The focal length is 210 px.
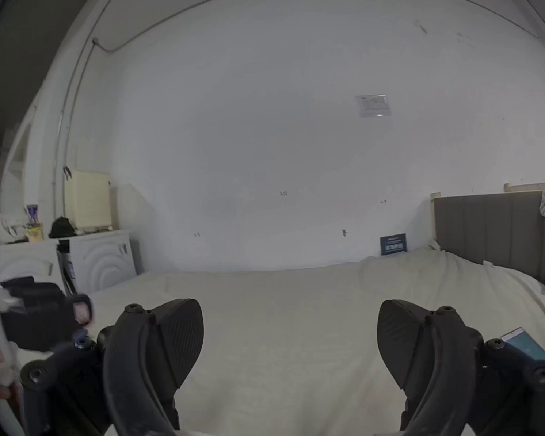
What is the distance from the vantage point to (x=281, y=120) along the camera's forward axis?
1258mm

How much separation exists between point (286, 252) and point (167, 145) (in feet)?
3.969

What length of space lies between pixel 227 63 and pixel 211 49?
0.276m

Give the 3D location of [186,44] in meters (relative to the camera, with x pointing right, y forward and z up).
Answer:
(-0.841, 1.377, 1.581)

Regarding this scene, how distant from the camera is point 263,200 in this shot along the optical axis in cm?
130.7

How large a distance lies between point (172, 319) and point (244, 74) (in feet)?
5.381

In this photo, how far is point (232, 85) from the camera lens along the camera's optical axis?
1.308 m

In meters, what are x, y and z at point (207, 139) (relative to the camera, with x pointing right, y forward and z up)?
(-0.472, 1.368, 0.552)

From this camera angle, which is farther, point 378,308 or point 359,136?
point 359,136

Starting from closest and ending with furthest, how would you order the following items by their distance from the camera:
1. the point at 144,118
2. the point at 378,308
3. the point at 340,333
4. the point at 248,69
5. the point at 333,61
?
the point at 340,333 < the point at 378,308 < the point at 333,61 < the point at 248,69 < the point at 144,118

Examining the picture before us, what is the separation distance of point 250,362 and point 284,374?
94 millimetres

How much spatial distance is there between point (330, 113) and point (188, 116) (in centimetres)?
104.5

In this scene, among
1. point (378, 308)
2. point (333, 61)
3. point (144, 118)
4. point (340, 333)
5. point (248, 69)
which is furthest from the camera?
point (144, 118)

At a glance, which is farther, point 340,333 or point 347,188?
point 347,188

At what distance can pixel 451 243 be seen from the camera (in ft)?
2.672

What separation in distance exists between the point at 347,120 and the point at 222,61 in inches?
42.98

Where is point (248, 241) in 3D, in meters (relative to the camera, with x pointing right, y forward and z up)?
(-0.155, 1.335, -0.150)

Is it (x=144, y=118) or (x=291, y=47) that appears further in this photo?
(x=144, y=118)

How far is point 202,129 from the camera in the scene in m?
1.374

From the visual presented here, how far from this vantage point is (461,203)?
0.707 metres

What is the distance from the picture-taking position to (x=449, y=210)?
0.824m

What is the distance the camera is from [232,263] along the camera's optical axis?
4.471 feet

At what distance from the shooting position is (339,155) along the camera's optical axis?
1.201 metres
